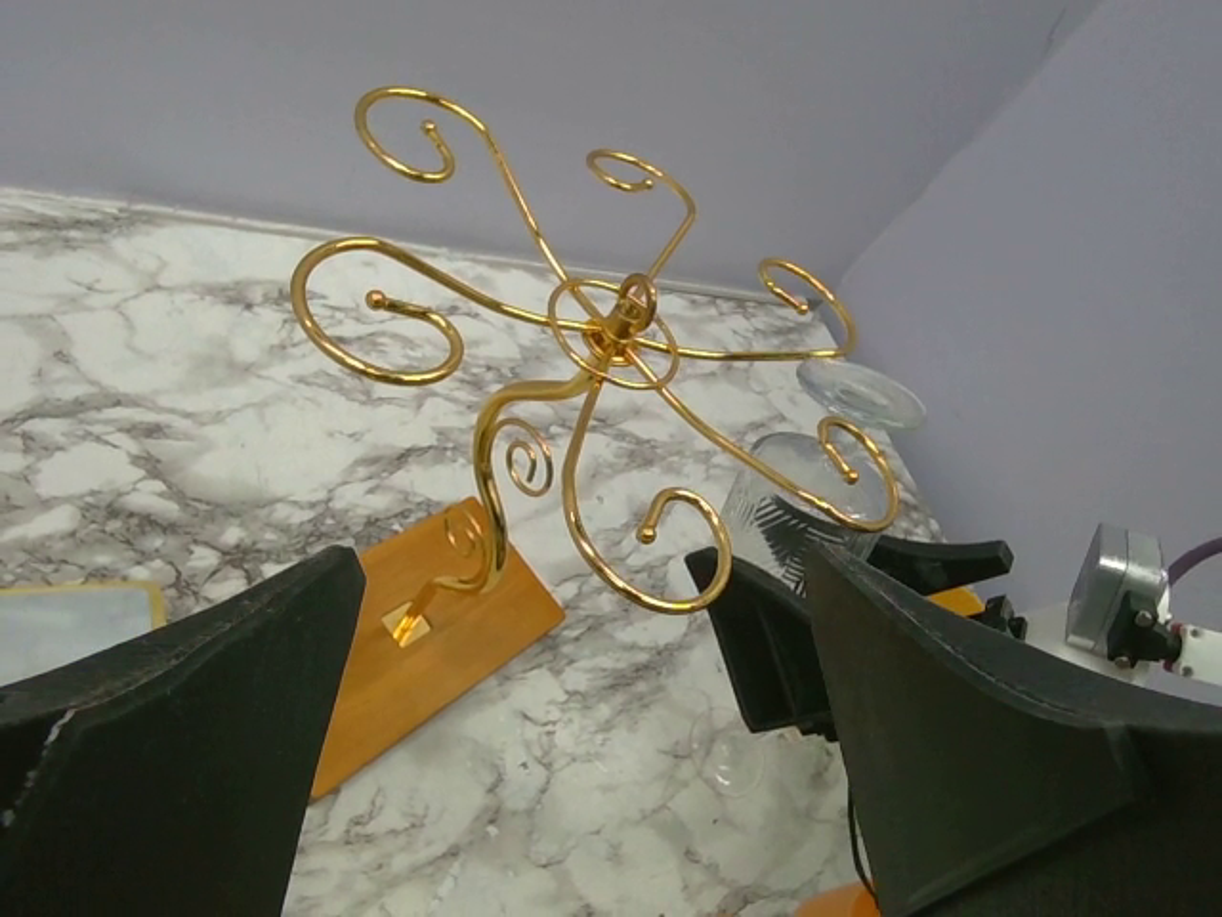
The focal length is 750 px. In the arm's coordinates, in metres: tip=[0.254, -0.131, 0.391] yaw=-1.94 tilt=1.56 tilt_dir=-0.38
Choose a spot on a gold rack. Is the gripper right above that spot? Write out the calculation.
Gold rack: pixel (613, 344)
Going straight down, the gripper lands at: (299, 888)
Offset right in the image ≈ 0.035 m
Offset up in the image ≈ 0.138 m
Image right, in the arm's axes = (cos(yaw), sin(yaw)) = (cos(-1.94), sin(-1.94)) = (-0.361, -0.933)
Image up, in the arm's axes = (-sin(yaw), cos(yaw)) = (0.933, -0.361)
Move = offset right × image right + offset up × image up = 0.035 × (-0.361, -0.933) + 0.138 × (0.933, -0.361) = (0.116, -0.082) m
Goal = tip + move = (0.254, -0.131) + (0.116, -0.082) = (0.370, -0.213) m
Length of the move = √(0.116² + (-0.082)²) = 0.142 m
Lined up (within 0.02 m)? 0.142 ≥ 0.02, so no
